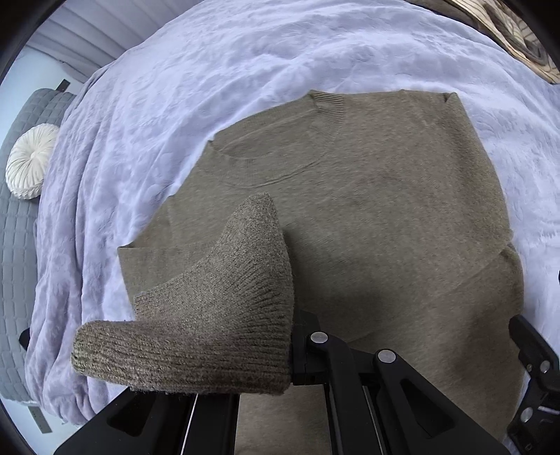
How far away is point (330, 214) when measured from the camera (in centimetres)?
19.0

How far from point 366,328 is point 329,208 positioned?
111 millimetres

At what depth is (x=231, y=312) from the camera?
79 mm

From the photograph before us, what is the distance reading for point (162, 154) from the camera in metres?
0.272

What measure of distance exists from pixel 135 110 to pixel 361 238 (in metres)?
0.544

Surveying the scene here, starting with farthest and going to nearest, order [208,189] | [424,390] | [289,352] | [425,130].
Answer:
[208,189] → [425,130] → [289,352] → [424,390]

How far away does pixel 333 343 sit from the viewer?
0.078 meters

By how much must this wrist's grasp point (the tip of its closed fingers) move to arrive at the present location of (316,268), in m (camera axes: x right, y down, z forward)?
(0.030, -0.009, 0.056)

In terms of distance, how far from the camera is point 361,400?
48 mm

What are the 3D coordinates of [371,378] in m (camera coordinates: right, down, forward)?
(0.034, 0.053, 0.065)

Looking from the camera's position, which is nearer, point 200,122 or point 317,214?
point 317,214

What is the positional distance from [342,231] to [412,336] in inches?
4.53

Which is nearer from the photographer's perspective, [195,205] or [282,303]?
[282,303]

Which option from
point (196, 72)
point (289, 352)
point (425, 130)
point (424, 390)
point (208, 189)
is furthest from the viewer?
point (196, 72)

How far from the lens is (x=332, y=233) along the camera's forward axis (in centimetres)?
18.7

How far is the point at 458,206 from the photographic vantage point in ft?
0.494

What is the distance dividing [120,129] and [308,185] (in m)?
0.491

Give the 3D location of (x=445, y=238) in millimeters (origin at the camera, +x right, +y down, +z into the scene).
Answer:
(147, -1, 153)

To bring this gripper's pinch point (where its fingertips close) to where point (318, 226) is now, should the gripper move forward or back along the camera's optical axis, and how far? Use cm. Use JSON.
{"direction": "forward", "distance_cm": 6.1}

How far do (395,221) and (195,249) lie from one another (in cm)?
20.8

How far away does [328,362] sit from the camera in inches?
2.67

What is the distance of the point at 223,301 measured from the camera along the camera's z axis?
0.276ft

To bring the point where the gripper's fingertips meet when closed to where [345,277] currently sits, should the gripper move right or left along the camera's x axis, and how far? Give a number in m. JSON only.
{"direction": "right", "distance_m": 0.055}

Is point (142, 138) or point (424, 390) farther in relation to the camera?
point (142, 138)

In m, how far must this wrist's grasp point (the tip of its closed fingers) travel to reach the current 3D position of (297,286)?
0.061

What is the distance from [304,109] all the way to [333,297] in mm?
195

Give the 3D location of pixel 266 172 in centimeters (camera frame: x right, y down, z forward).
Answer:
(-1.6, -6.8, 21.3)
